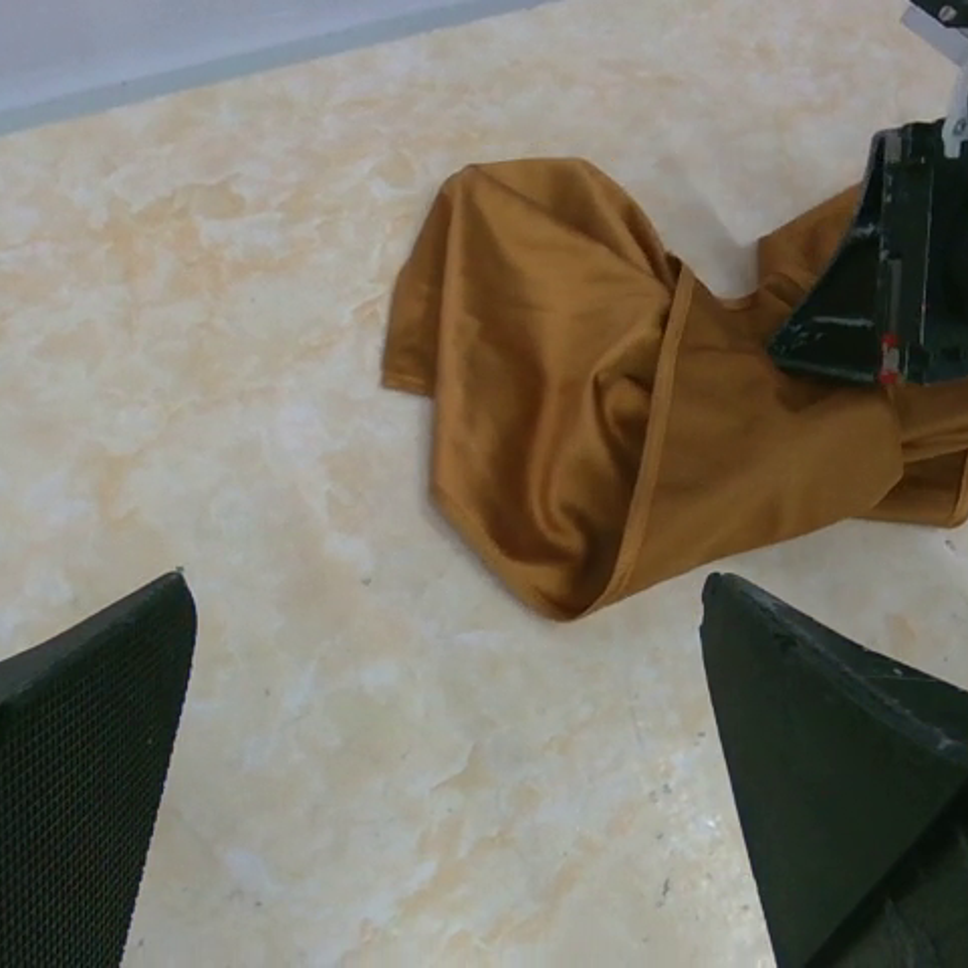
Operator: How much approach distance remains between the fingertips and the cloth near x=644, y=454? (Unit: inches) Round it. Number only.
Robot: 8
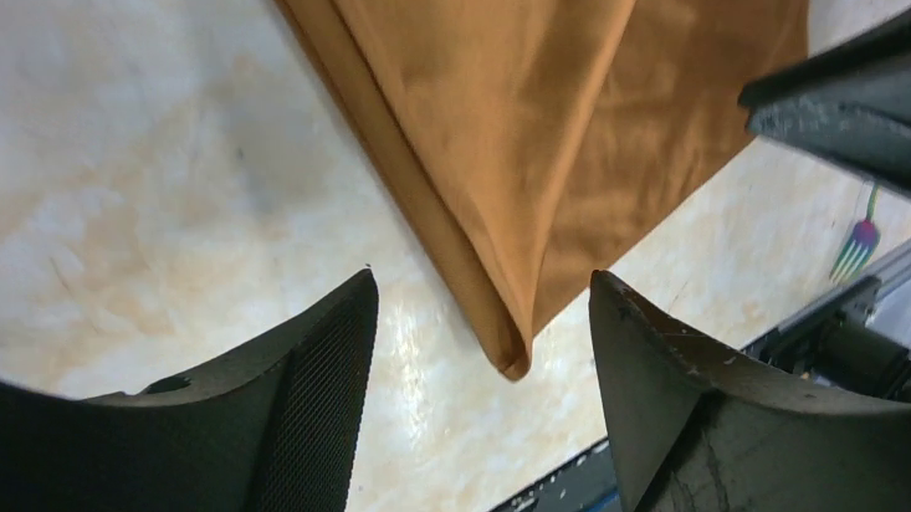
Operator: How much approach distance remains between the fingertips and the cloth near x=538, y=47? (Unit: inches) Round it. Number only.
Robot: 4
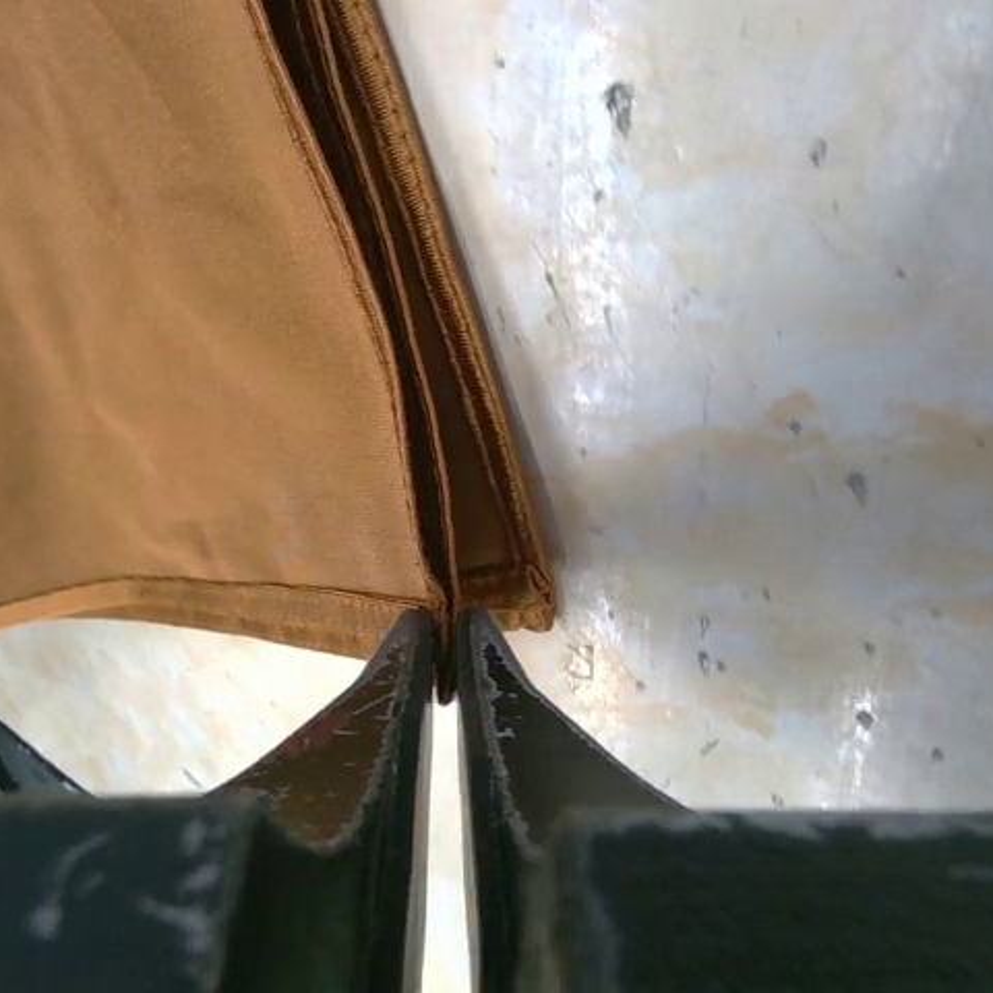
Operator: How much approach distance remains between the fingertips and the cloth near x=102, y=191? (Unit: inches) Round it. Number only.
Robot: 3
